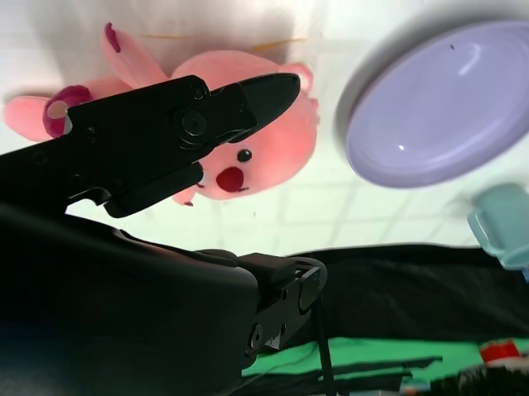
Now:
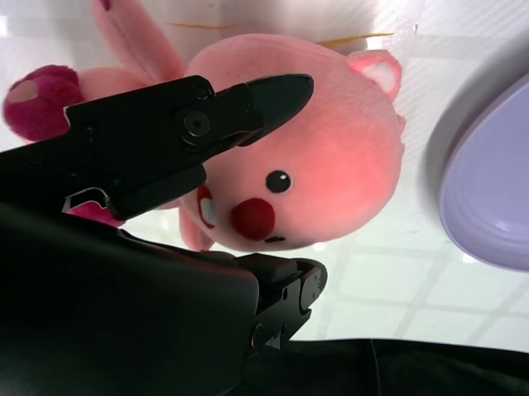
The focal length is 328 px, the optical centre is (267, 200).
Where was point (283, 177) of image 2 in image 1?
[247, 152]
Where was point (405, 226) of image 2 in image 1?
[326, 166]
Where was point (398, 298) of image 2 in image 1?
[327, 218]
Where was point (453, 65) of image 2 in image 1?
[348, 57]
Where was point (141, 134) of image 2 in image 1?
on the gripper
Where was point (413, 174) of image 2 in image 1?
[329, 129]
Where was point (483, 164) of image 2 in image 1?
[372, 120]
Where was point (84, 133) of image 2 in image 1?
on the gripper
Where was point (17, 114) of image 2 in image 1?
[59, 128]
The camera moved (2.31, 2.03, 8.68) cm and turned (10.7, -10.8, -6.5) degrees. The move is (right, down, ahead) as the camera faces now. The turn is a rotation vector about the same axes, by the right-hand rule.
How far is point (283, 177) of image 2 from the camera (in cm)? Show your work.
Same point in image 1: (247, 152)
Lens distortion: small
Without the rotation = (247, 152) rotated by (-10.7, 10.8, 6.5) degrees = (311, 215)
Parallax in y = 215 - 177 = 38 px
Pixels from centre = 215 - 200 = 15 px
Depth = (focal length * move down - pixels from centre * move ahead) / parallax = (328 * 2.03 - 15 * 8.68) / 38 = (665.84 - 130.2) / 38 = 535.64 / 38 = 14.1 cm
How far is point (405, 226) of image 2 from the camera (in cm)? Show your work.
Same point in image 1: (326, 166)
Lens distortion: small
Without the rotation = (326, 166) rotated by (-10.7, 10.8, 6.5) degrees = (393, 238)
Parallax in x = 393 - 405 = -12 px
Pixels from centre = 393 - 267 = 126 px
Depth = (focal length * move right - pixels from centre * move ahead) / parallax = (328 * 2.31 - 126 * 8.68) / (-12) = (757.68 - 1093.68) / (-12) = -336 / (-12) = 28.0 cm
